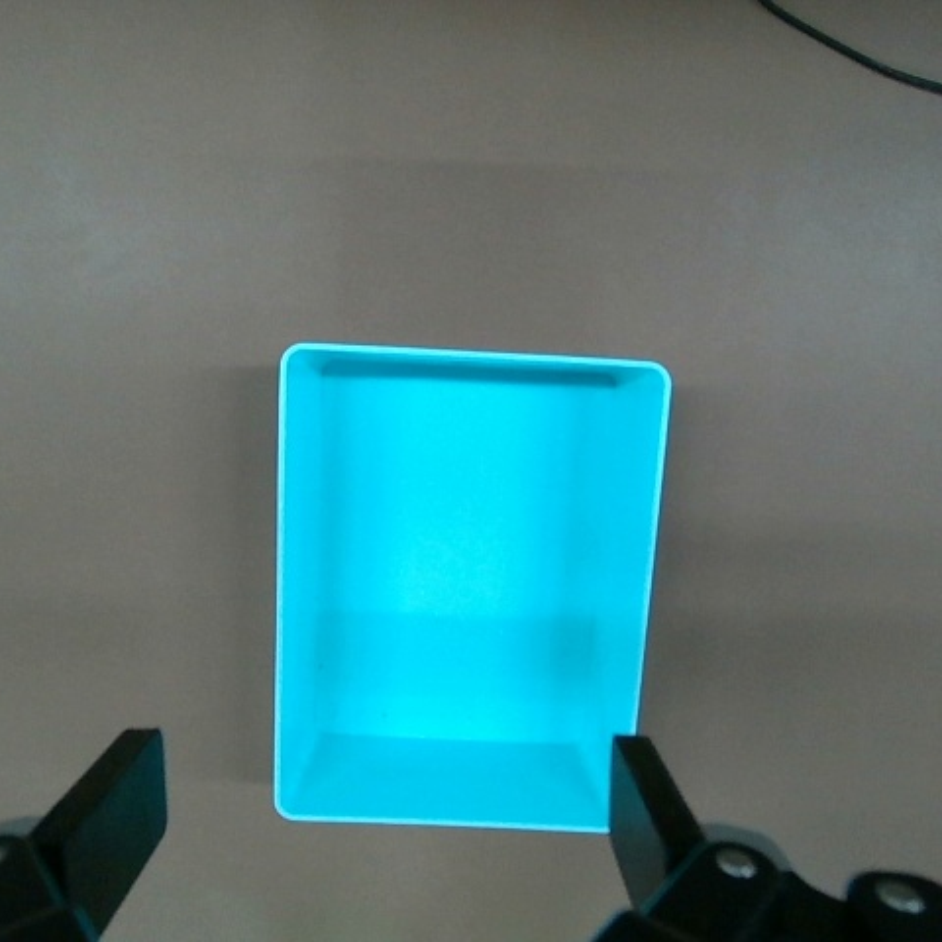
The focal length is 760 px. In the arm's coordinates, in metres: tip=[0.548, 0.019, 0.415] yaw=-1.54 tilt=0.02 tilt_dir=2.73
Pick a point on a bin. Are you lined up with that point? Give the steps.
Bin: pixel (473, 589)
Spot straight below the gripper: (429, 486)
Offset right in the image ≈ 0.031 m
Offset up in the image ≈ -0.076 m
Image right, in the arm's axes = (cos(yaw), sin(yaw)) = (cos(-1.54), sin(-1.54)) = (0.031, -1.000)
Image up, in the arm's axes = (-sin(yaw), cos(yaw)) = (1.000, 0.031)
Move = offset right · image right + offset up · image up = 0.031 · (0.031, -1.000) + (-0.076) · (1.000, 0.031) = (-0.075, -0.033) m
New position = tip + move = (0.548, 0.019) + (-0.075, -0.033) = (0.473, -0.014) m
Distance to move = √((-0.075)² + (-0.033)²) = 0.082 m
Lined up (within 0.02 m)? 0.082 ≥ 0.02, so no
